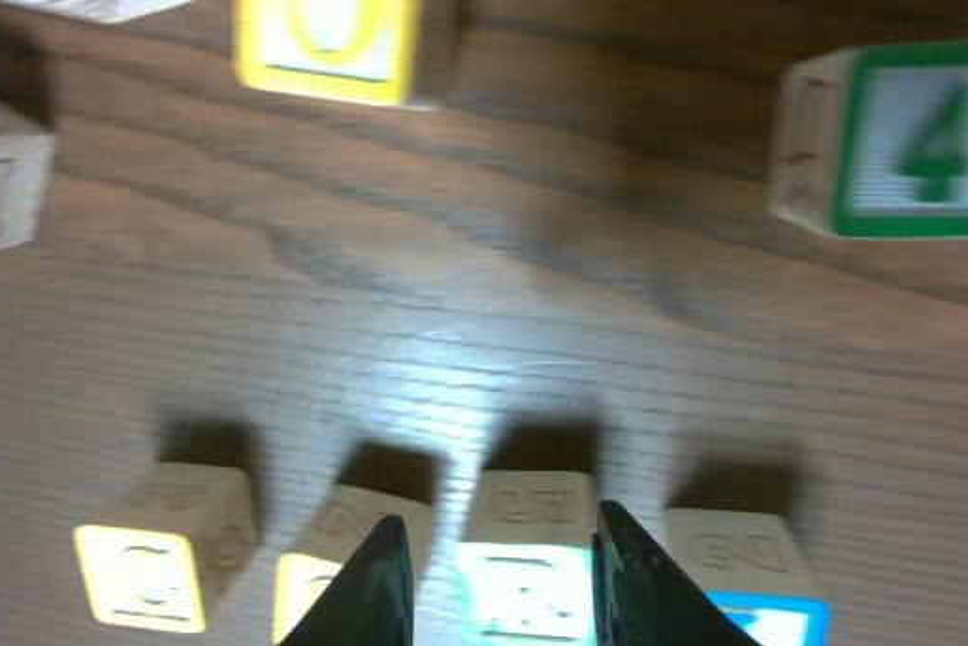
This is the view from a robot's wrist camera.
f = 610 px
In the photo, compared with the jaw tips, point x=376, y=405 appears higher.
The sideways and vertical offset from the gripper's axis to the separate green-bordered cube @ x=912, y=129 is 6.7 cm right and 6.1 cm up.
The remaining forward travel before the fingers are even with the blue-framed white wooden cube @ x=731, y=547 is 3.7 cm.
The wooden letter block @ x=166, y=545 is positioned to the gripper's left.
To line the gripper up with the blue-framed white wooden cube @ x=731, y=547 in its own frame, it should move 5.7 cm right and 3.2 cm down.
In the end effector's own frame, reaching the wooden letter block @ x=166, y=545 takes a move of 7.6 cm left, 3.4 cm down and 3.9 cm forward.
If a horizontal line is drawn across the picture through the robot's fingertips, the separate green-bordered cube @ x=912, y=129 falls above it.
